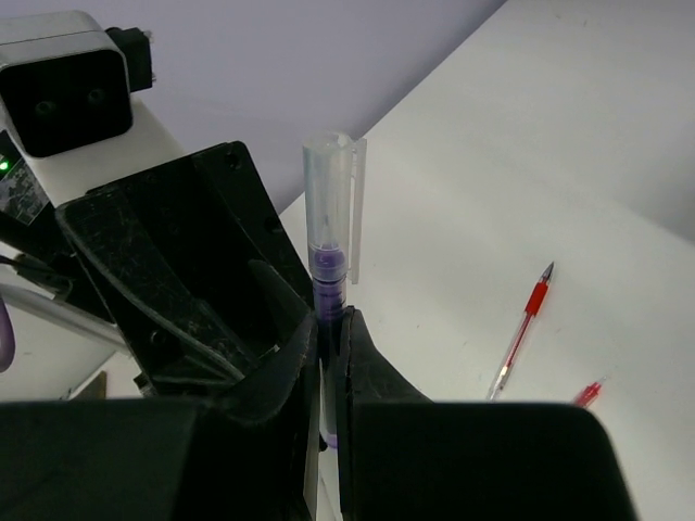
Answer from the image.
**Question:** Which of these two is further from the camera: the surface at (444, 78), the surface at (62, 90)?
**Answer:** surface at (444, 78)

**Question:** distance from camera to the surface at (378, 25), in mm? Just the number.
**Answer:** 648

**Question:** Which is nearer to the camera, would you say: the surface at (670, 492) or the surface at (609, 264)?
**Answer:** surface at (670, 492)

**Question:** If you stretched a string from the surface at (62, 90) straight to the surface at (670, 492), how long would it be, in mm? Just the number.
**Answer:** 377

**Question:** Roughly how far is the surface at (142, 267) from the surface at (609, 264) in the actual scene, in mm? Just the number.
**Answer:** 355

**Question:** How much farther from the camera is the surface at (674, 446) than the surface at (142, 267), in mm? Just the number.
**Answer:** 118

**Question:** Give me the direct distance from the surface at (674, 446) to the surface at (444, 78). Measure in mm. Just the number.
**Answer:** 560

